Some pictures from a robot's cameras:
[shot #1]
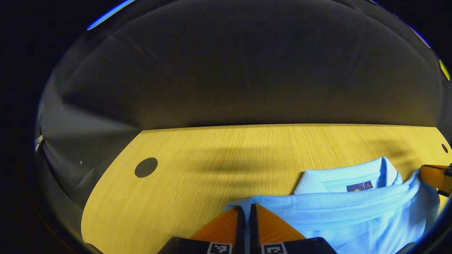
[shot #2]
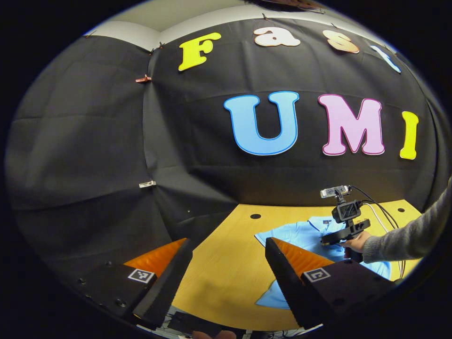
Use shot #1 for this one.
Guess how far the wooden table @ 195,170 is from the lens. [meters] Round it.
0.20
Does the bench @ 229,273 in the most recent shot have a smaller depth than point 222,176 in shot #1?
No
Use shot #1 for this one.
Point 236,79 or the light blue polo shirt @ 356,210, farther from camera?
point 236,79
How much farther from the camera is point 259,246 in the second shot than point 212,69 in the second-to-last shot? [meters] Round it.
0.29
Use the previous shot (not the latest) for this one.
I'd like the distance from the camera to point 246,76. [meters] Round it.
0.18
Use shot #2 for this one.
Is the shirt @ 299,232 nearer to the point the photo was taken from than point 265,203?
Yes
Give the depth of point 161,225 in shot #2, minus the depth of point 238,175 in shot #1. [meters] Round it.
0.57
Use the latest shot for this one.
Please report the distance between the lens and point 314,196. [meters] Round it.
0.67
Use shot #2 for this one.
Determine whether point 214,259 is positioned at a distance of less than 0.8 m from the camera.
Yes
